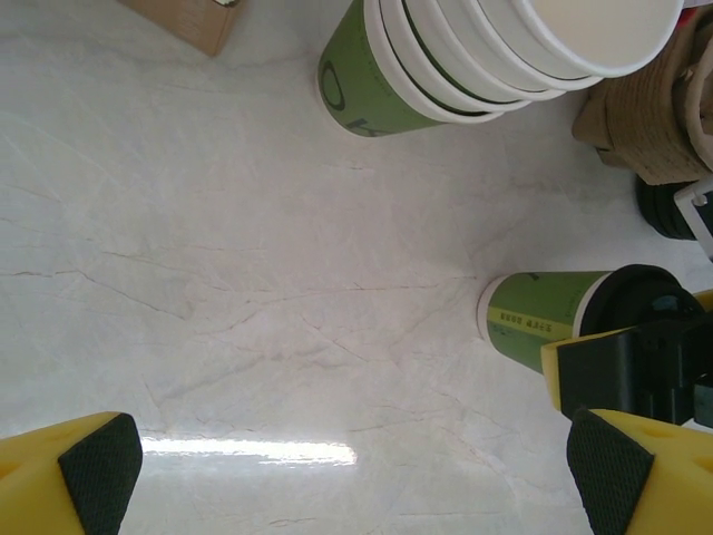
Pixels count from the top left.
In camera coordinates, the coffee at (535, 318) has a depth of 268 mm.
Comparing the point at (539, 186) and the point at (146, 214), the smaller distance from the camera belongs to the point at (146, 214).
Measured from the camera, the point at (633, 465) is 73 mm away.
As the crow flies, the point at (633, 465) to the coffee at (535, 318) is 206 mm.
Between the point at (137, 255) and the point at (448, 445), the one that comes first in depth is the point at (137, 255).
As far as I can tell, the point at (621, 142) is 314 mm from the camera.
From the point at (447, 258) to the point at (448, 445) it is 146 mm.
The point at (447, 258) is at a depth of 324 mm.
